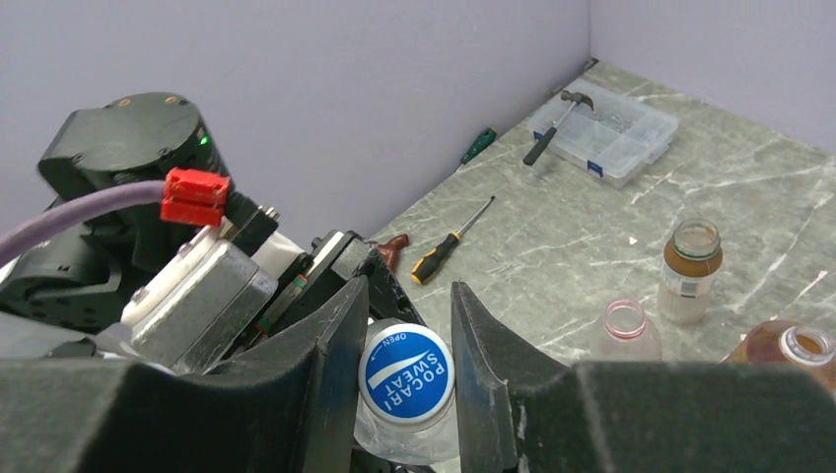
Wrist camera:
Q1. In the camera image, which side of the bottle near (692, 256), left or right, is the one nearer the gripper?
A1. Left

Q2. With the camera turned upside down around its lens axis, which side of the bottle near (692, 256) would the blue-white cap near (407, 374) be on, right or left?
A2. Right

